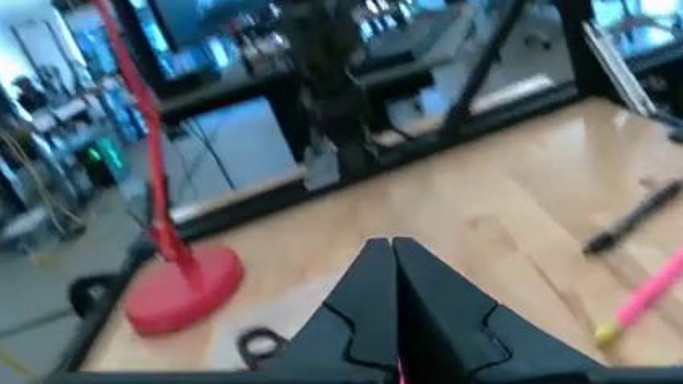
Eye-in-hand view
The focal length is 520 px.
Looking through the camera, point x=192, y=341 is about 562 mm away.
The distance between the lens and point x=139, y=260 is 791 mm.
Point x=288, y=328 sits 490 mm from the camera.
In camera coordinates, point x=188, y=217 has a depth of 884 mm.
